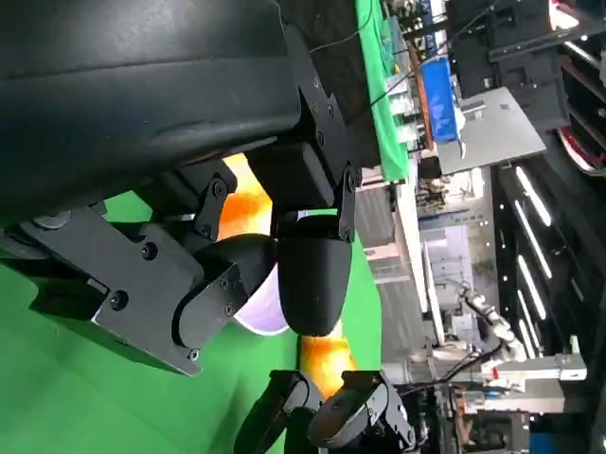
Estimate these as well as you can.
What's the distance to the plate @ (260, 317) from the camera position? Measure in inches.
11.8 inches
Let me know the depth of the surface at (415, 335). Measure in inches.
108.9 inches
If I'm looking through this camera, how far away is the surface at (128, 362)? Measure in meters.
0.183 meters
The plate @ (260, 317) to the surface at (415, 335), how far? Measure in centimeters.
270.1 centimeters
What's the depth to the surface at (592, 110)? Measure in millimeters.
4425 millimeters
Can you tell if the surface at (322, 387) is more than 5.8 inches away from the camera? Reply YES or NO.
YES
